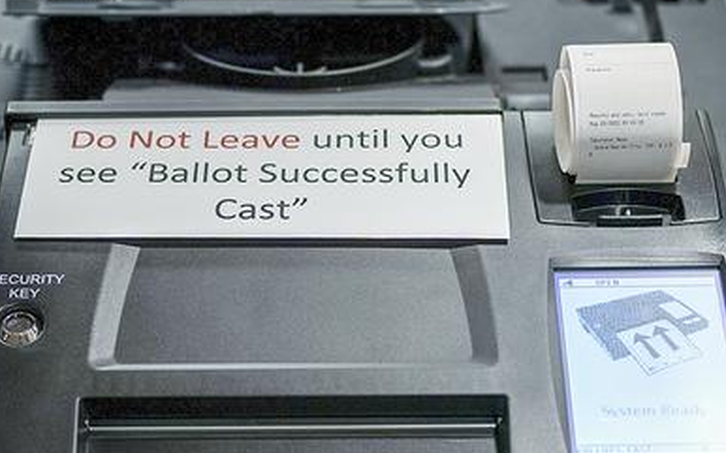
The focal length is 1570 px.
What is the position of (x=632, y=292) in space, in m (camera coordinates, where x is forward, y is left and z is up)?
(0.69, -0.12, -0.03)

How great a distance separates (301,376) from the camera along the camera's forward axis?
0.66 m

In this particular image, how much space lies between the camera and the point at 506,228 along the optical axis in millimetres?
715

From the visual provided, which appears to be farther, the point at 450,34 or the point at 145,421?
the point at 450,34

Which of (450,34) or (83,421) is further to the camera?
(450,34)

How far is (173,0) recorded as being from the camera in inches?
33.8

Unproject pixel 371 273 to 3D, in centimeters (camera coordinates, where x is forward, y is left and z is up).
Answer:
(70, 0, -2)

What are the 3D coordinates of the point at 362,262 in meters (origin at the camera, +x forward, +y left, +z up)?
(0.71, 0.00, -0.02)

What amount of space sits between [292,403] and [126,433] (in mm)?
71

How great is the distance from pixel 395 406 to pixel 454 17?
1.05 ft

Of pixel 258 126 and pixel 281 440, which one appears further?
pixel 258 126

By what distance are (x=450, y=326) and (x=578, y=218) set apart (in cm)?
9

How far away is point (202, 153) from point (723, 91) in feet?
0.99

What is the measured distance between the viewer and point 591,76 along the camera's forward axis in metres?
0.73

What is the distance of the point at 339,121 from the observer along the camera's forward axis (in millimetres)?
775

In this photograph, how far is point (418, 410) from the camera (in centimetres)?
66

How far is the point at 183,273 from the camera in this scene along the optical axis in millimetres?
708

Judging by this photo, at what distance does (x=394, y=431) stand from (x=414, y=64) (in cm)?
28

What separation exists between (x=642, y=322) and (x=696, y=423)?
0.17 feet

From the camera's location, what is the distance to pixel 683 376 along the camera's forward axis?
665 millimetres

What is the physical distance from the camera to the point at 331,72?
2.81ft
